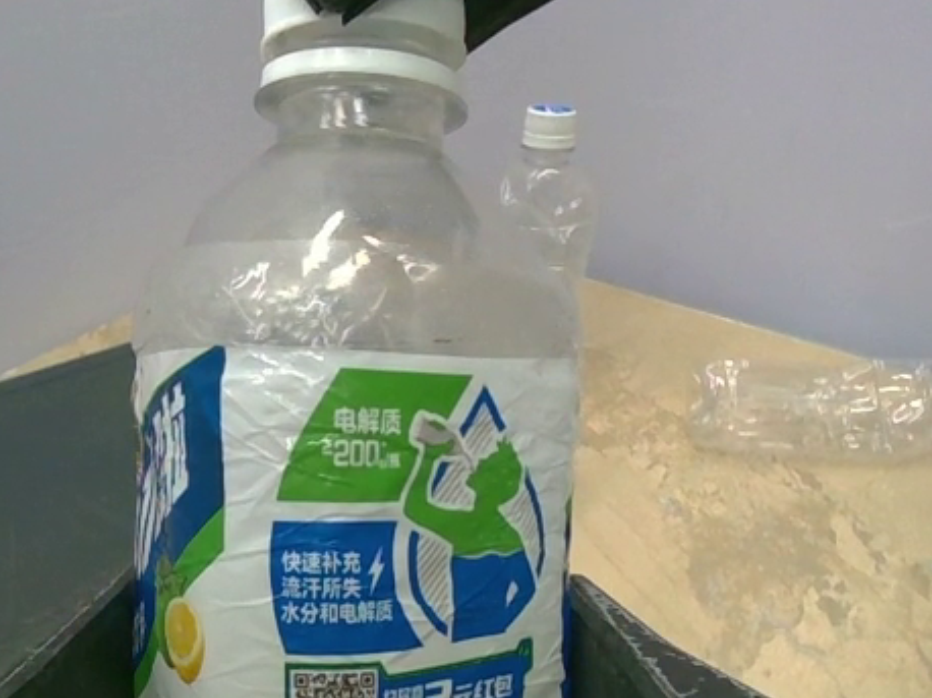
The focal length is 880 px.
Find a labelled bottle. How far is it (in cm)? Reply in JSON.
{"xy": [548, 198], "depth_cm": 53.4}
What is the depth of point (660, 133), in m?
0.753
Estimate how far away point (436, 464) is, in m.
0.105
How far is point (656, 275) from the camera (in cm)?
82.4
